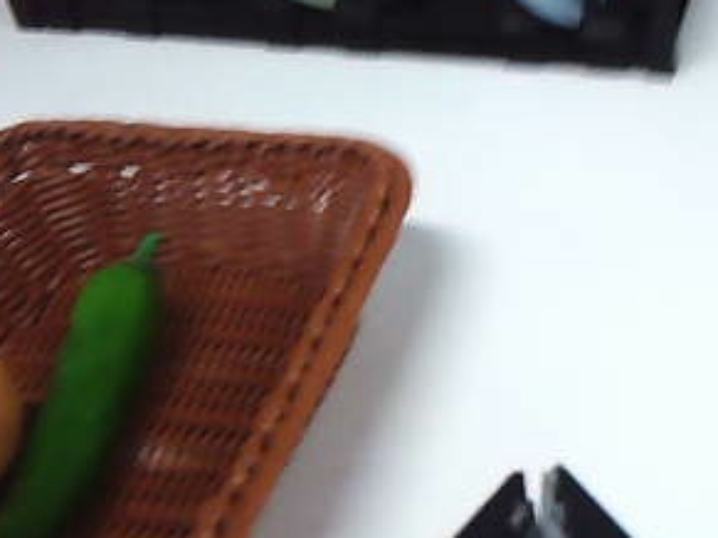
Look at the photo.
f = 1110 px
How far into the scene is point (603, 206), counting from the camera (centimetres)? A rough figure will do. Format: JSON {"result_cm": 51}
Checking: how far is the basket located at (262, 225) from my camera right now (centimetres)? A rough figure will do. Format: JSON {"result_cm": 48}
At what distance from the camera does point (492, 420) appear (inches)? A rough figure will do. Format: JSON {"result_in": 17}
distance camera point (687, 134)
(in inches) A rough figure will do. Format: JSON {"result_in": 21}
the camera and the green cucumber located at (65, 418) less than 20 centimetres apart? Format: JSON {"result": false}
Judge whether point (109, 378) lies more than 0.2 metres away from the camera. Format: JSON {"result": true}
